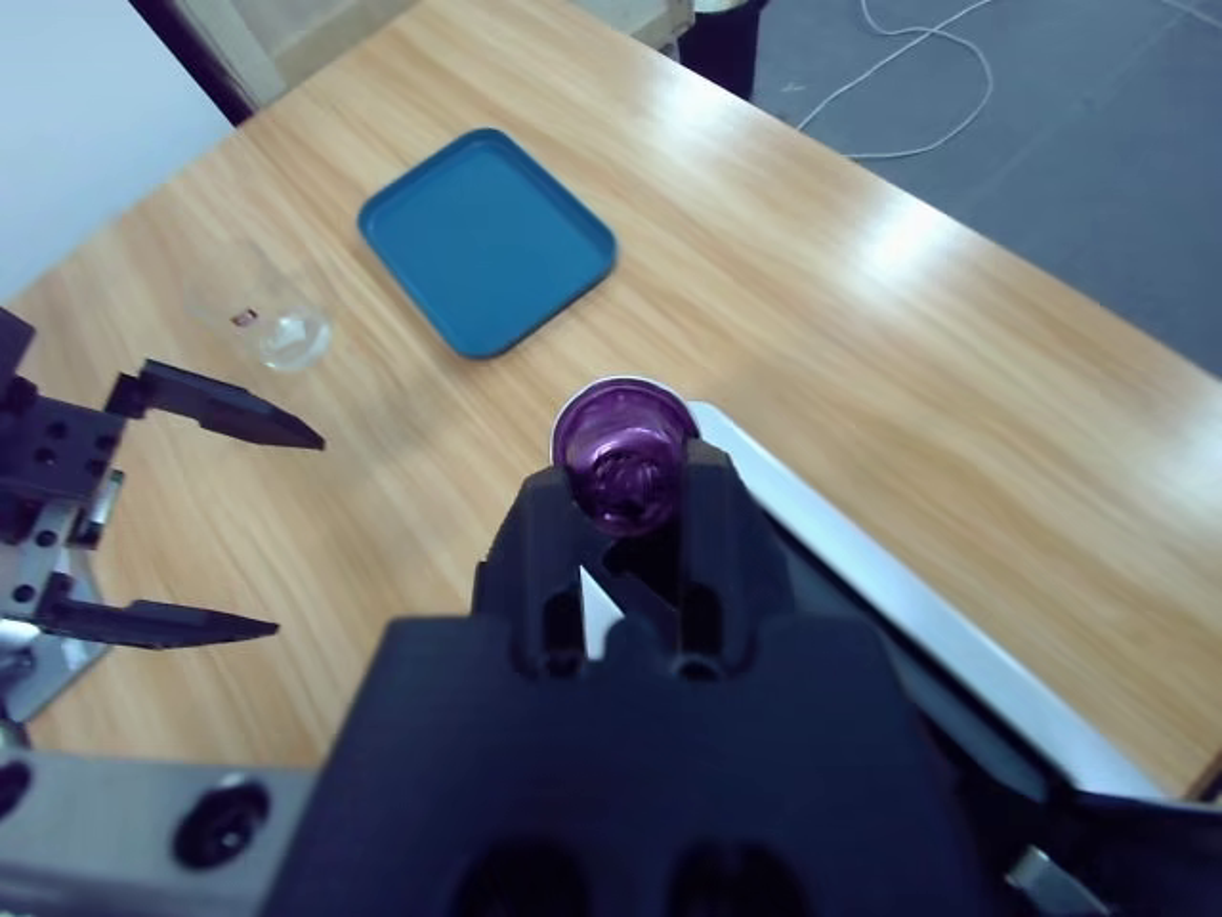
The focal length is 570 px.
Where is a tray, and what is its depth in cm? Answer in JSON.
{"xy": [487, 237], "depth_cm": 50.6}
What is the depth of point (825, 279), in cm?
43.7
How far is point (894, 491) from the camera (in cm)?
37.2
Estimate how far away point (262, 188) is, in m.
0.587
